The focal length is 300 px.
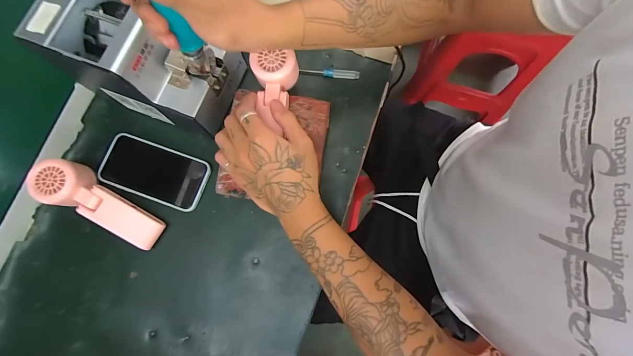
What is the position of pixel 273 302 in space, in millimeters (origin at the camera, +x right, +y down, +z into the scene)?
(-58, 166, 402)

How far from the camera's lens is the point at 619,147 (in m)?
0.20

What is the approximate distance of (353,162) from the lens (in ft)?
1.42

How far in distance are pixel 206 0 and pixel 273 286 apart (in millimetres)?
332

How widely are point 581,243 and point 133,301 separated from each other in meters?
0.48

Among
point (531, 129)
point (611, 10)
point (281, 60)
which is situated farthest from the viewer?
point (281, 60)

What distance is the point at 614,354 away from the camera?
18.8cm

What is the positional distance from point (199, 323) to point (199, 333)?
13mm

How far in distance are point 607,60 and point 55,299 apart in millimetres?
628

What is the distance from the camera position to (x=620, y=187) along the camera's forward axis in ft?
0.64

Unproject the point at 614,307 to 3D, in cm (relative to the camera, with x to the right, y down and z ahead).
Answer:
(18.7, 8.1, 18.9)

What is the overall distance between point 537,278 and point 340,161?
258 millimetres

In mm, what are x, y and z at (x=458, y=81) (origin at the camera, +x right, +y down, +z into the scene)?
(628, -427, 1332)

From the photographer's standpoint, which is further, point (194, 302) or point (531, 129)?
point (194, 302)

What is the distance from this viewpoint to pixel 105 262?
40.7 centimetres

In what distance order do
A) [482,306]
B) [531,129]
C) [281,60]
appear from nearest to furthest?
[531,129], [482,306], [281,60]

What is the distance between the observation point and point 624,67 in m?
0.21

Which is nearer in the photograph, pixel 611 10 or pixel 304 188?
pixel 611 10

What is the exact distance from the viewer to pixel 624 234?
18.8 cm

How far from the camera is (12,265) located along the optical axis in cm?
39.6

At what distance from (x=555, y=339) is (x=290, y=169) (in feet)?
0.88

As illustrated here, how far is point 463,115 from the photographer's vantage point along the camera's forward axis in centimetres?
113.6

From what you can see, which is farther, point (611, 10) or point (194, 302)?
point (194, 302)
